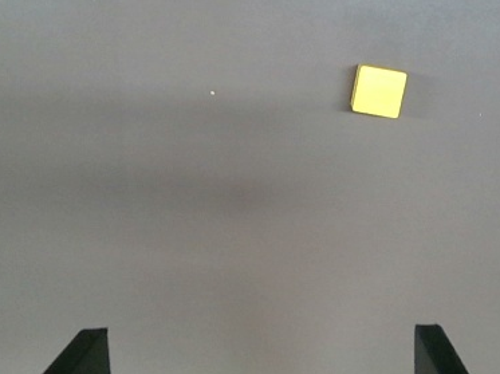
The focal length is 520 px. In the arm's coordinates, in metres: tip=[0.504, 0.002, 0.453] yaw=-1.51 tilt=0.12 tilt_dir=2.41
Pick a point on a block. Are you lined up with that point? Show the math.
Block: pixel (380, 91)
Spot straight below the gripper: (317, 119)
Gap right in the image ~ 0.068 m
Gap up in the image ~ 0.038 m
Image right, in the arm's axes = (cos(yaw), sin(yaw)) = (cos(-1.51), sin(-1.51)) = (0.061, -0.998)
Image up, in the arm's axes = (-sin(yaw), cos(yaw)) = (0.998, 0.061)
Move = gap right * image right + gap up * image up = 0.068 * (0.061, -0.998) + 0.038 * (0.998, 0.061) = (0.042, -0.066) m
New position = tip + move = (0.504, 0.002) + (0.042, -0.066) = (0.546, -0.064) m
Length of the move = sqrt(0.042**2 + (-0.066)**2) = 0.078 m
Lined up (within 0.02 m)? 0.078 >= 0.02, so no
